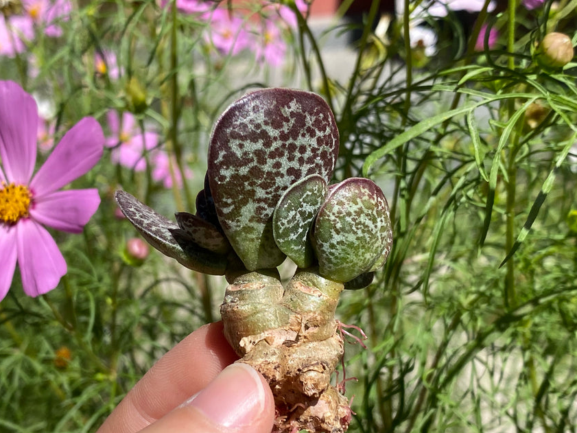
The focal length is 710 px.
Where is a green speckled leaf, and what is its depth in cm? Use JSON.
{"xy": [267, 163], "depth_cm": 13.5}
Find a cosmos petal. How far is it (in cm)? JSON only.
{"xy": [14, 129], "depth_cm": 20.6}
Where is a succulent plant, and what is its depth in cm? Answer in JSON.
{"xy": [276, 228], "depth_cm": 13.8}
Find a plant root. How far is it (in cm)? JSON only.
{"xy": [292, 350], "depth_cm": 14.6}
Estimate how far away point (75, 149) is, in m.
0.190
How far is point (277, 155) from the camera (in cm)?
13.5
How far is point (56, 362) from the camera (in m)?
0.257
